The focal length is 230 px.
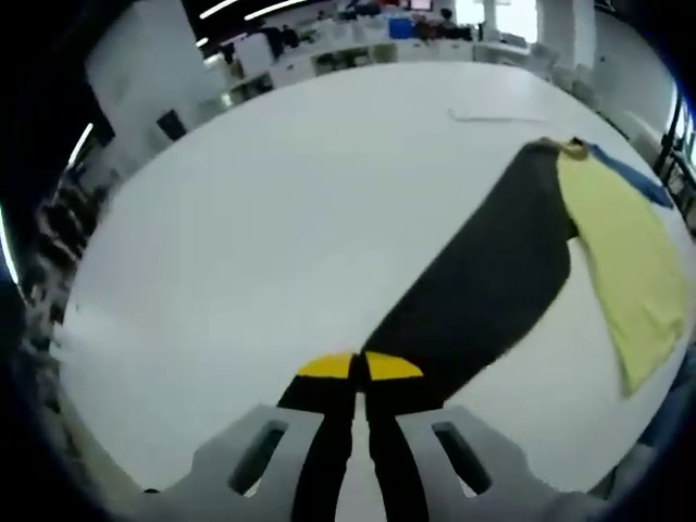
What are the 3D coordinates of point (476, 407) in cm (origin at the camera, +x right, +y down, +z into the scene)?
(8.7, 11.0, 12.3)

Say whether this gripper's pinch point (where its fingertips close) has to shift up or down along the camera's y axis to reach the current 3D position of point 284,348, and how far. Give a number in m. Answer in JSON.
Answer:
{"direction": "down", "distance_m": 0.029}

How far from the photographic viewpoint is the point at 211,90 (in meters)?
1.471

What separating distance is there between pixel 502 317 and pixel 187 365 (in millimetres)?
306

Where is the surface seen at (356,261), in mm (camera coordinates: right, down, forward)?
(-1, 6, 209)

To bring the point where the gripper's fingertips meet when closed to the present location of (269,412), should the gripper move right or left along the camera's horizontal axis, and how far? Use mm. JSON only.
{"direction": "left", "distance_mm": 26}

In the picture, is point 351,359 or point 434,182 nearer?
point 351,359

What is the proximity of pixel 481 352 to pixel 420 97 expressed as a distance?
495 millimetres

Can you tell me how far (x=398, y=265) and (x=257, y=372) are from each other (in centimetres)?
15.6

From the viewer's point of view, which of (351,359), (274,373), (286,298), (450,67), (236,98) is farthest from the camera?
(236,98)

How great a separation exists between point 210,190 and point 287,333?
32.0 centimetres

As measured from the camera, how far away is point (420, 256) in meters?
0.200

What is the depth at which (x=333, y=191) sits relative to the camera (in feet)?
0.880

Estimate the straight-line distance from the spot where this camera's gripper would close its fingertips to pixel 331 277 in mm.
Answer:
88

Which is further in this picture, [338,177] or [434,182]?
[338,177]

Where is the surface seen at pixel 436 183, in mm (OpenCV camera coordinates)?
(92, -82, 247)

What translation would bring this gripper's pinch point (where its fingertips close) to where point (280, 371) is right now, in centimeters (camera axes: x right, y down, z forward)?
(-6.0, 4.6, 4.0)

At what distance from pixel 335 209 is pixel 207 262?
17.7 centimetres

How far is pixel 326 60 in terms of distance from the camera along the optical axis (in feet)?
9.883

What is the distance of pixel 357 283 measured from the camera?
0.648 ft

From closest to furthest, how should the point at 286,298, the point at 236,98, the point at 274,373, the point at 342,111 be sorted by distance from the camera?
the point at 274,373
the point at 286,298
the point at 342,111
the point at 236,98

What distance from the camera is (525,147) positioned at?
25.8 cm

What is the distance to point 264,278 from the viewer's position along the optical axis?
218mm

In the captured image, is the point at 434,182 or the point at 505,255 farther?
the point at 434,182

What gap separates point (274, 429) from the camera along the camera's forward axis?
53mm

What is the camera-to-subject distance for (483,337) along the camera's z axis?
0.144 metres

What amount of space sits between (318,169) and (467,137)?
23.2 centimetres
